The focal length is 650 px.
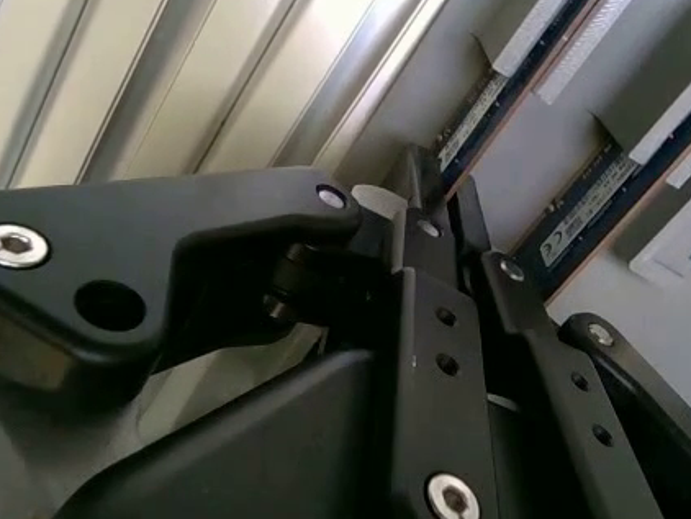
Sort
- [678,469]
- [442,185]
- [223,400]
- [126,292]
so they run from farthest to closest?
1. [223,400]
2. [442,185]
3. [678,469]
4. [126,292]

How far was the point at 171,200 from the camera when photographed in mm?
89

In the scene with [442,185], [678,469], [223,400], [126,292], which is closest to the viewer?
[126,292]

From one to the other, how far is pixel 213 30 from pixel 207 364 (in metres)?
0.100

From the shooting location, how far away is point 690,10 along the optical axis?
0.132m

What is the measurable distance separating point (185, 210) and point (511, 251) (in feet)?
0.350

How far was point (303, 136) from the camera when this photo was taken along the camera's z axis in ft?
0.532

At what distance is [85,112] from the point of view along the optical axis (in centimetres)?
16.2

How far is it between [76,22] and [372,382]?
4.59 inches

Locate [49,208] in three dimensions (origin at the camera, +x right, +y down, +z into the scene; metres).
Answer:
(-0.034, -0.006, 0.076)

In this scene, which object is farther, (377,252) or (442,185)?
(442,185)

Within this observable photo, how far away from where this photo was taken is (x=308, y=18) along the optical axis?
0.480 ft

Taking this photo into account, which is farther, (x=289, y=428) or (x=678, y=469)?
(x=678, y=469)

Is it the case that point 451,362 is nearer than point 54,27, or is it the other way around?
point 451,362

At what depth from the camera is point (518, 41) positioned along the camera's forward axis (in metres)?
0.123

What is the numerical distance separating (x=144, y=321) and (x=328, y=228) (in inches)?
1.67

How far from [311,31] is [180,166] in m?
0.049

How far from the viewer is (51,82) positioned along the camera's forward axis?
6.25 inches

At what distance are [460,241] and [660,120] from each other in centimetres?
4.9

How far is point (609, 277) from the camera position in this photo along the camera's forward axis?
174 millimetres

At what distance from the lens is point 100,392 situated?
0.067 meters

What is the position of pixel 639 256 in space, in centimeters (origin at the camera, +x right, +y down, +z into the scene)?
(7.4, -0.1, 15.9)

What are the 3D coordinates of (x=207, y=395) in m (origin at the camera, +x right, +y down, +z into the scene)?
(-0.042, 0.041, 0.207)
